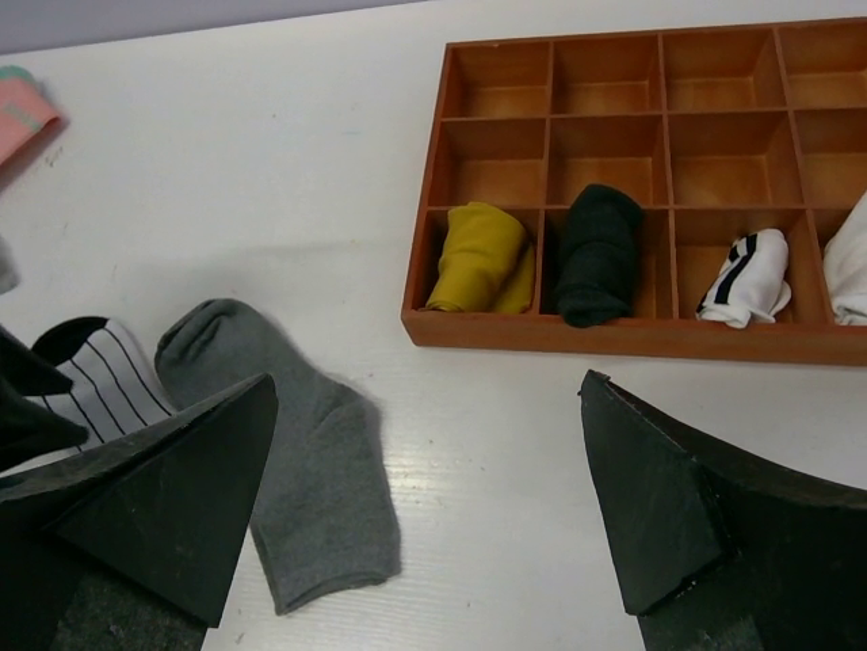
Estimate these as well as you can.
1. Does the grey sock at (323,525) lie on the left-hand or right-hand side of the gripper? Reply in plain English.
left
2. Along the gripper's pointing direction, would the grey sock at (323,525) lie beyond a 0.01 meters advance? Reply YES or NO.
YES
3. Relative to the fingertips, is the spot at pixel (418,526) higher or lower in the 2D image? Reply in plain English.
The spot at pixel (418,526) is lower in the 2D image.
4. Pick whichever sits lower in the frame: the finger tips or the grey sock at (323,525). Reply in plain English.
The grey sock at (323,525) is lower in the frame.
